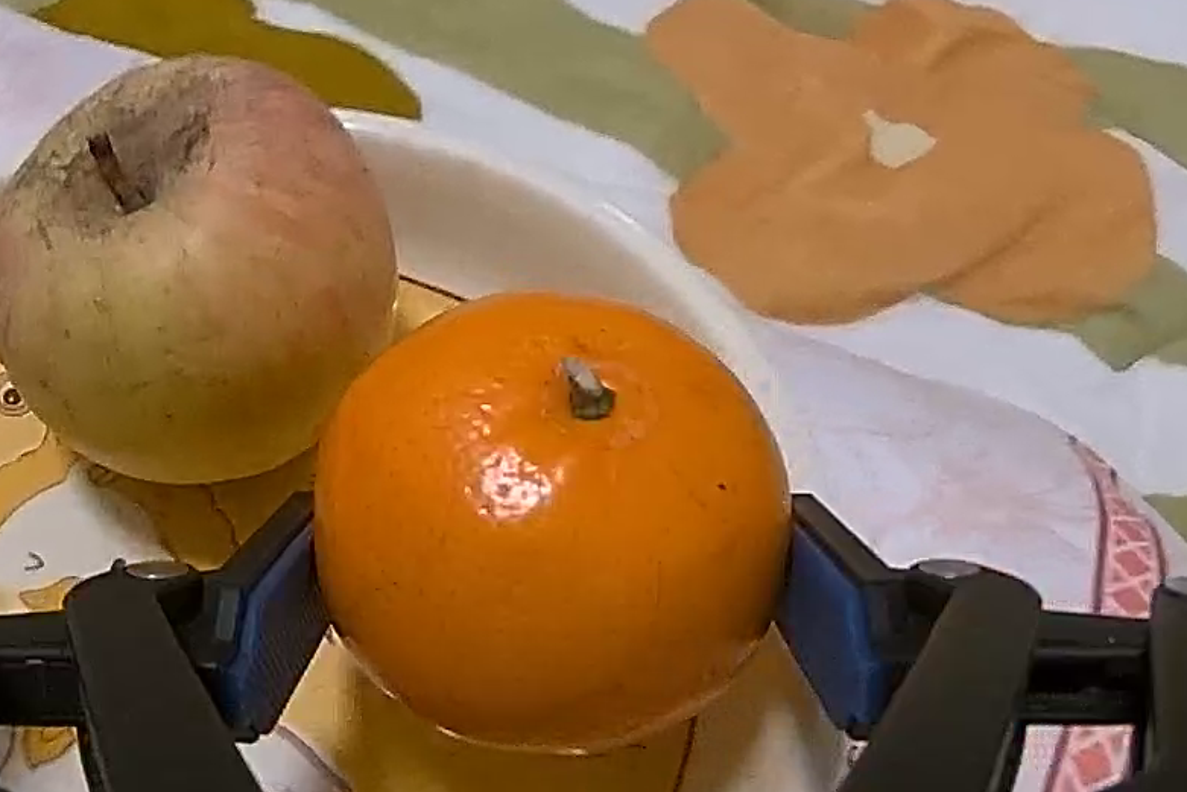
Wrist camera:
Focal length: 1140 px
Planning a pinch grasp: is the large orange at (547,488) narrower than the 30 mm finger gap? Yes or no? No
